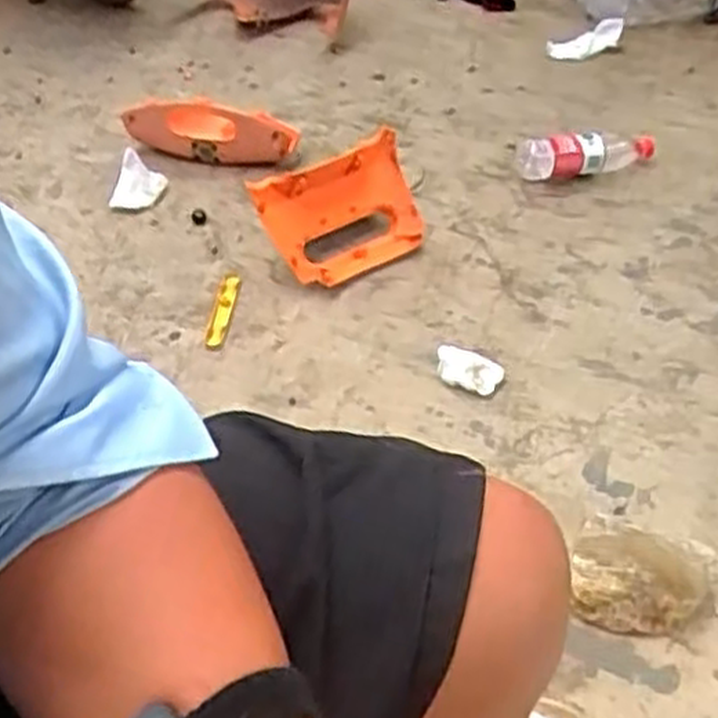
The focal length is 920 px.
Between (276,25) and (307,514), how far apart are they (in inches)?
60.75

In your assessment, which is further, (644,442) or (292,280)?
(292,280)

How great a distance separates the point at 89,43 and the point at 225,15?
0.273 metres

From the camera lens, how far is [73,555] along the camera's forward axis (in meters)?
0.313

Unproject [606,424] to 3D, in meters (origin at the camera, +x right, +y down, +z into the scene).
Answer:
(0.299, 0.079, 1.126)

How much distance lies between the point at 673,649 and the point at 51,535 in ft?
2.489

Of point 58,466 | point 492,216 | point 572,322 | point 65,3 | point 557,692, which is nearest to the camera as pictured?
point 58,466

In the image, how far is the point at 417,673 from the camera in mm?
370

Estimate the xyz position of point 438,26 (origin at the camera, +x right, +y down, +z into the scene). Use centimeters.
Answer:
(15.7, -65.7, 180.9)

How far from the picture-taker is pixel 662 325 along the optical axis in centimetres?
125.8

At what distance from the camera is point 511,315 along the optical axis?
1.259 metres

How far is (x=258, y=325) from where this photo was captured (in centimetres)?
124.5

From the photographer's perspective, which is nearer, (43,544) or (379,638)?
(43,544)

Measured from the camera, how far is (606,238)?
136.9 centimetres

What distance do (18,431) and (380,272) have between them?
1.020 m

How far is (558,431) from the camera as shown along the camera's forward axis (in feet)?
3.659

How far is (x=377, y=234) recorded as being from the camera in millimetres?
1347

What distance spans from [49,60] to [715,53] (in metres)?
1.291

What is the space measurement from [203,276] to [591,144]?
0.627 metres

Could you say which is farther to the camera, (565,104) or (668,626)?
(565,104)

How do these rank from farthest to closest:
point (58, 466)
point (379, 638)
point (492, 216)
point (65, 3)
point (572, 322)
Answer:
point (65, 3), point (492, 216), point (572, 322), point (379, 638), point (58, 466)

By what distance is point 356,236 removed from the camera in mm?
1351

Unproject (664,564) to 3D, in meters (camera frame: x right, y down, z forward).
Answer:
(0.305, 0.205, 0.937)
